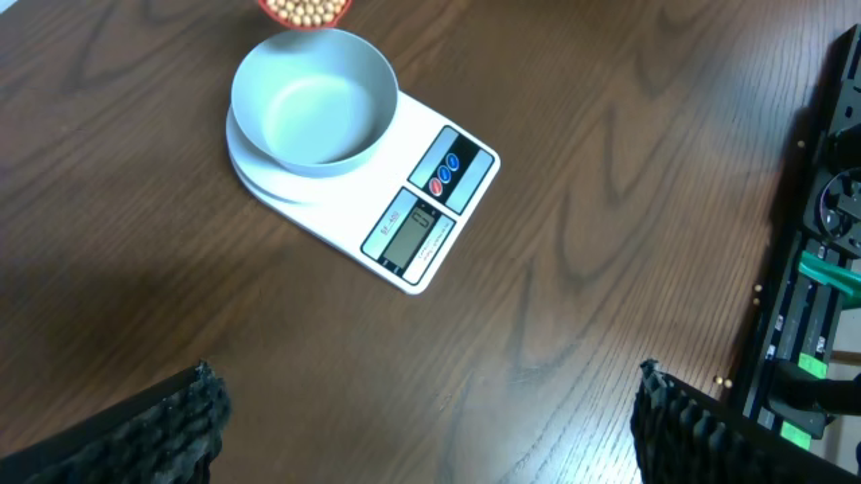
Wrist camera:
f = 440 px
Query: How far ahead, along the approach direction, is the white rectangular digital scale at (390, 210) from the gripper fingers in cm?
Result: About 26.8 cm.
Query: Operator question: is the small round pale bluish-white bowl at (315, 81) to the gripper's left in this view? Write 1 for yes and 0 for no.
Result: 1
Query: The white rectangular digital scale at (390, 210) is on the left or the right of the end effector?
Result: It's left for the white rectangular digital scale at (390, 210).
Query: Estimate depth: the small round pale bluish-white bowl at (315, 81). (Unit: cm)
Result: Maybe 36.5 cm.
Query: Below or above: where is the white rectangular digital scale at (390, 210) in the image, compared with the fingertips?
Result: In the image, the white rectangular digital scale at (390, 210) is above the fingertips.
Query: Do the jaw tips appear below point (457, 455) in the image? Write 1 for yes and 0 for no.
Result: 0.
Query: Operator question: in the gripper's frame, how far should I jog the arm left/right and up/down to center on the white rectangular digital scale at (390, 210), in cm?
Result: The sideways and vertical offset from the gripper's axis to the white rectangular digital scale at (390, 210) is 3.6 cm left and 6.4 cm down.
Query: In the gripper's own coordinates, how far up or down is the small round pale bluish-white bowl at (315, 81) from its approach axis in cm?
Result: Looks like 3.3 cm up.
